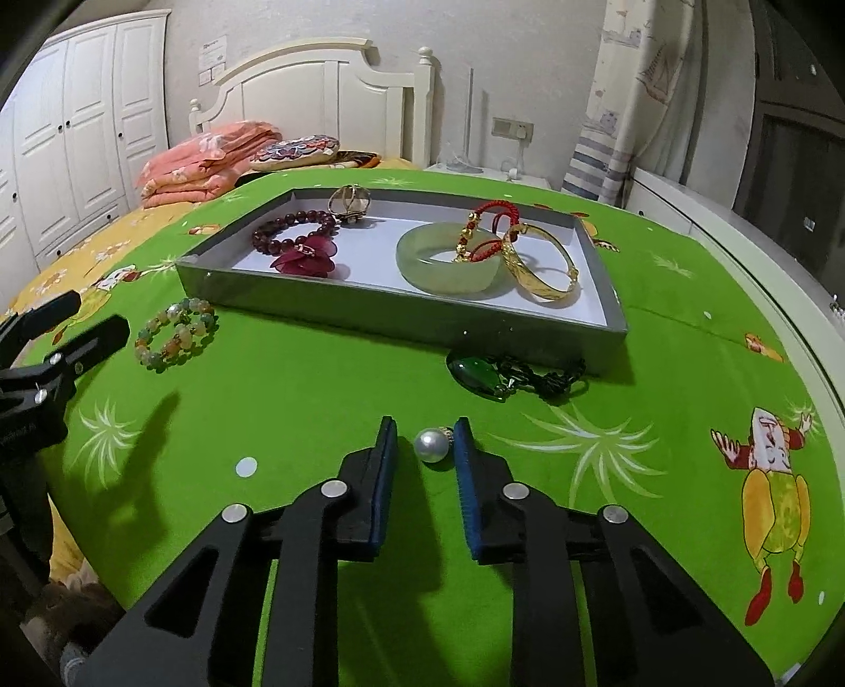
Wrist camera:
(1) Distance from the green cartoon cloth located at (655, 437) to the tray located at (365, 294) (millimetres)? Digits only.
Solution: 163
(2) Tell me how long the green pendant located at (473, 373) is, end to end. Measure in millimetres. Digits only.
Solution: 29
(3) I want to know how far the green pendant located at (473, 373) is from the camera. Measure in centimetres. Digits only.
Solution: 15.3
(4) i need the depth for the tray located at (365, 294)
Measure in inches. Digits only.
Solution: 6.2
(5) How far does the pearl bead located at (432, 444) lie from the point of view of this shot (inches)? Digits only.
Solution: 4.7
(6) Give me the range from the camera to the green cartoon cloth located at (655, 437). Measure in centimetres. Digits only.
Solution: 12.9
